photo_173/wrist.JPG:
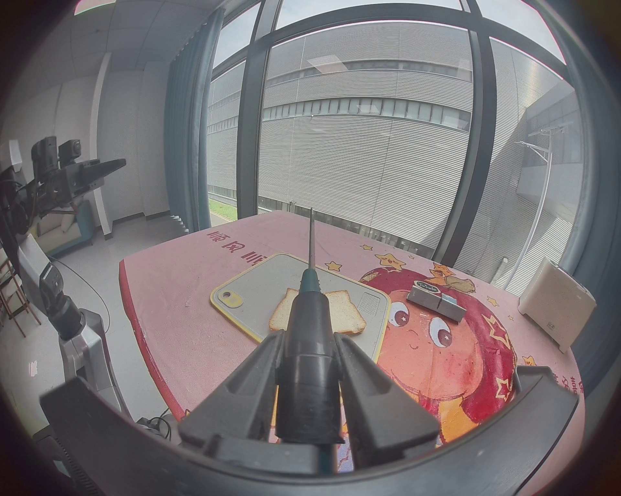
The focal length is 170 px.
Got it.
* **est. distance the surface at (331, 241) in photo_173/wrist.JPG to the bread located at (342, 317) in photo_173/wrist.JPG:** 0.283 meters
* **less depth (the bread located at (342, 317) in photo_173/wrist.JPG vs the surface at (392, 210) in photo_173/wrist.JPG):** the bread located at (342, 317) in photo_173/wrist.JPG
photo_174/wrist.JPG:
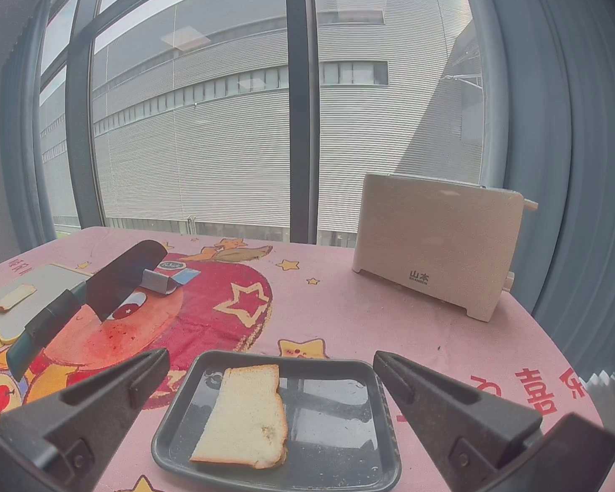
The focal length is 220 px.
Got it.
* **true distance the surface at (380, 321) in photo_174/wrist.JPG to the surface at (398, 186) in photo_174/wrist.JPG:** 0.173 meters
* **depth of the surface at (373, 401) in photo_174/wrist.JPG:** 0.145 meters
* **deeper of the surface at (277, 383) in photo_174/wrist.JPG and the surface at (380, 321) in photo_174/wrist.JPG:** the surface at (380, 321) in photo_174/wrist.JPG
